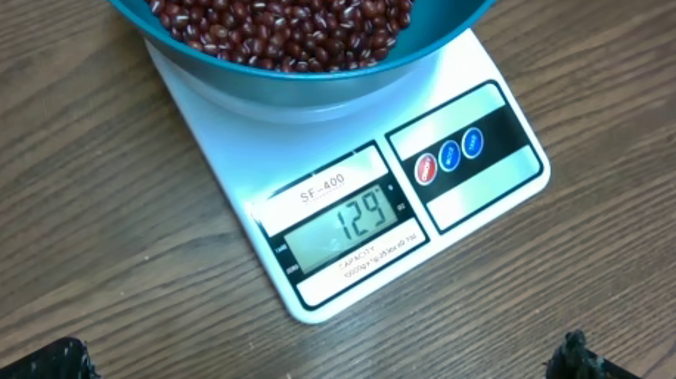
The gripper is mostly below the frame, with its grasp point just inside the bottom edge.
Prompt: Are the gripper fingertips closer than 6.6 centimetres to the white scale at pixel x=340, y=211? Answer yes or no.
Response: no

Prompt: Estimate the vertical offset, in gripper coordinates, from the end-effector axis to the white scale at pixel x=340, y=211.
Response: down: 3.2 centimetres

